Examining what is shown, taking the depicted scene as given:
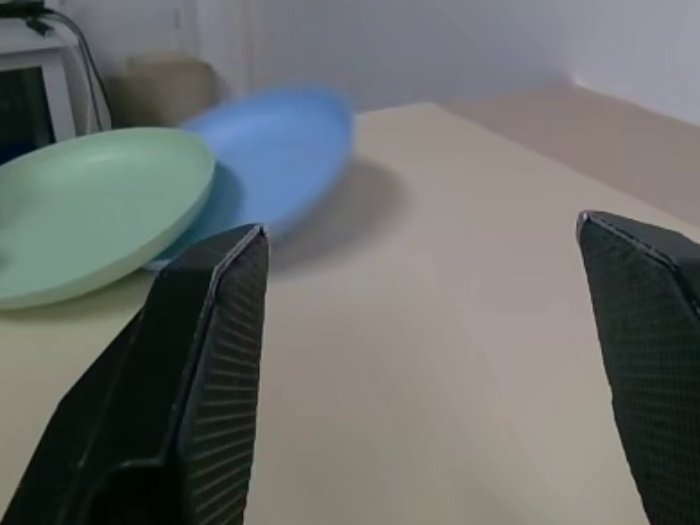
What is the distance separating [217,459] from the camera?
0.07 metres

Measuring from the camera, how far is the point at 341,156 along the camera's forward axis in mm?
485

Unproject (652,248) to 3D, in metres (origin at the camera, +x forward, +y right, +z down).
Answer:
(0.079, 0.034, -0.002)

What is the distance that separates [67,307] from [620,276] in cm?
39.9

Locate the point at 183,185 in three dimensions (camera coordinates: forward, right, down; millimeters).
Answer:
(492, -116, -54)

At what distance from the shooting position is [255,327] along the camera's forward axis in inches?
3.55

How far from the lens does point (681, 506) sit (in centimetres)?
7.3

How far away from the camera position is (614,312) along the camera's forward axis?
0.294 feet

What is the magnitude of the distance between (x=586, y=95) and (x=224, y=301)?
788mm

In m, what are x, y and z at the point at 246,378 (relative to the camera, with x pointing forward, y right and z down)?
(0.083, -0.012, 0.013)

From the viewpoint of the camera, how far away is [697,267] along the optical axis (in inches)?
2.88

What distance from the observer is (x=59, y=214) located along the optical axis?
50.9cm

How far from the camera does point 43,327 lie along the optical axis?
1.361ft

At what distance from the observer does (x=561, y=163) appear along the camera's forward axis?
0.61 meters
